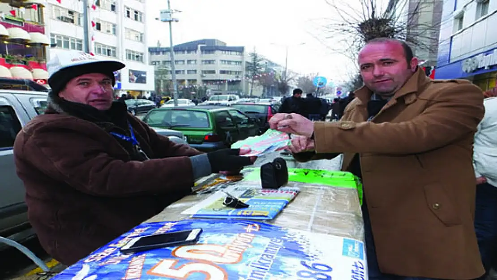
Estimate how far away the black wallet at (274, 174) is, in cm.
183.8
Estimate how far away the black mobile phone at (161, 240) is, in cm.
106.3
